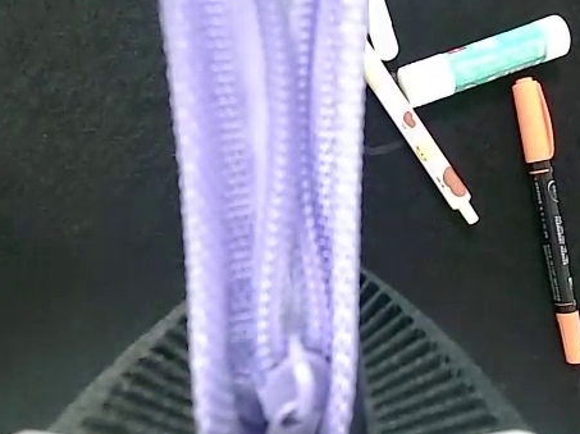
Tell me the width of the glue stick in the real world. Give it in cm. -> 1.9
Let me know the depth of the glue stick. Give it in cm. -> 26.5
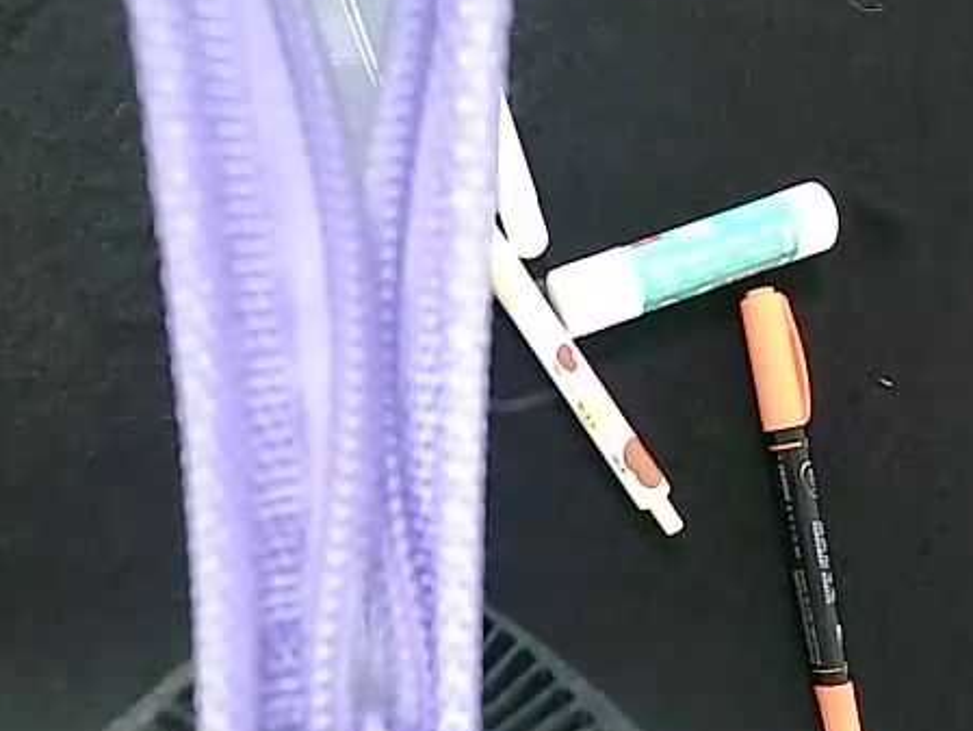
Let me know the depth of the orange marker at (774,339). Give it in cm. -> 27.5
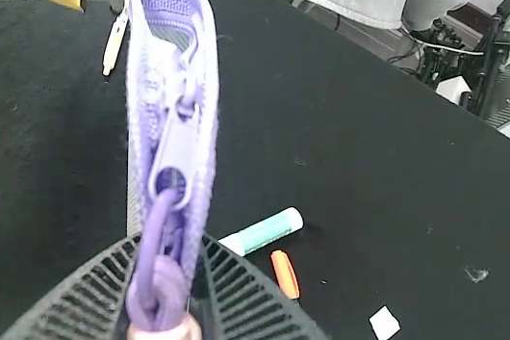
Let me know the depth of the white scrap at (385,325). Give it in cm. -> 36.2
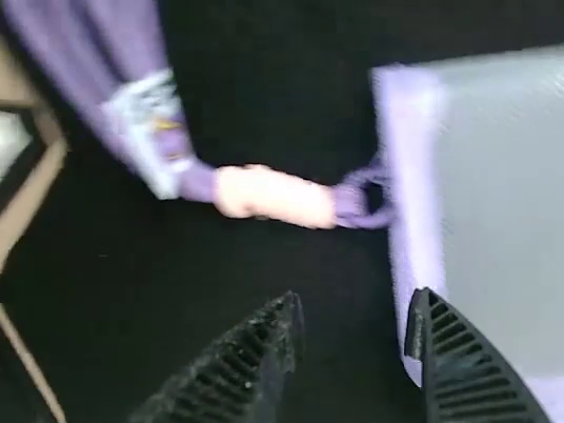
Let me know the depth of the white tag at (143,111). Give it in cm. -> 15.8
